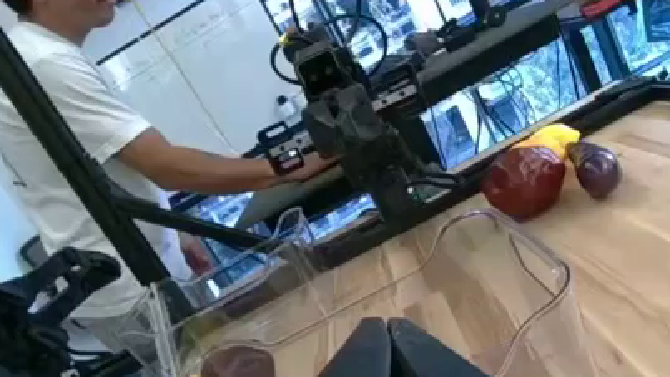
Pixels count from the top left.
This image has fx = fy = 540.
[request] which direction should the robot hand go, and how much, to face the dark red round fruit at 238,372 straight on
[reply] 11.3 cm left; 23.9 cm down
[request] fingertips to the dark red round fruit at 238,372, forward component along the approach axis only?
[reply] 35.2 cm
